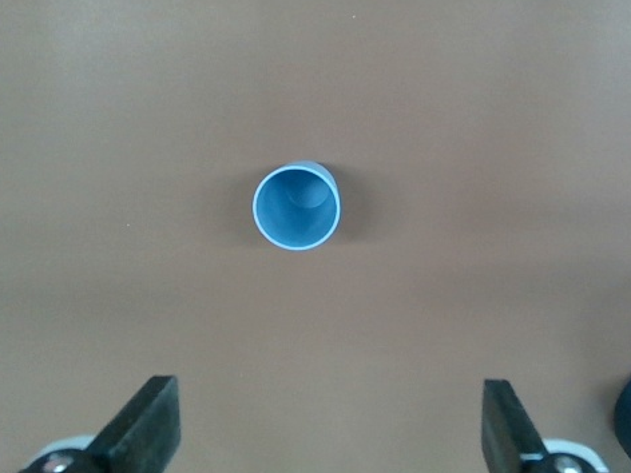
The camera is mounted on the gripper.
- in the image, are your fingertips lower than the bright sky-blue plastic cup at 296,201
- Yes
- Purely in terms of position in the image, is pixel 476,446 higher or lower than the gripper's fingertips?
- Lower
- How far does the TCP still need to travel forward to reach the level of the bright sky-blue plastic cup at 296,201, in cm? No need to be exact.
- 41 centimetres
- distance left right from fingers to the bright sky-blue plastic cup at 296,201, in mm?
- Left by 66 millimetres
